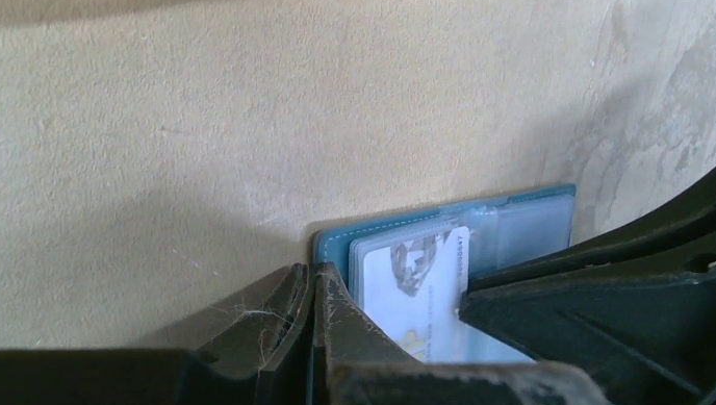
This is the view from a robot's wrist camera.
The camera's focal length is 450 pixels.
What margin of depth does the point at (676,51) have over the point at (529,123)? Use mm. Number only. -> 73
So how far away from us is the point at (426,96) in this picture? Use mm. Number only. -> 168
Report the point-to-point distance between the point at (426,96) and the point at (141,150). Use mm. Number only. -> 102
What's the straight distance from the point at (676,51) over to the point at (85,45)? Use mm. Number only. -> 323
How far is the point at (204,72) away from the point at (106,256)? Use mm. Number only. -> 55
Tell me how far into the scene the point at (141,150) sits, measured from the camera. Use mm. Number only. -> 113
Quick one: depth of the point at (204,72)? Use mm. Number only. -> 119
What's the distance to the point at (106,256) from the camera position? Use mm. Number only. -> 114
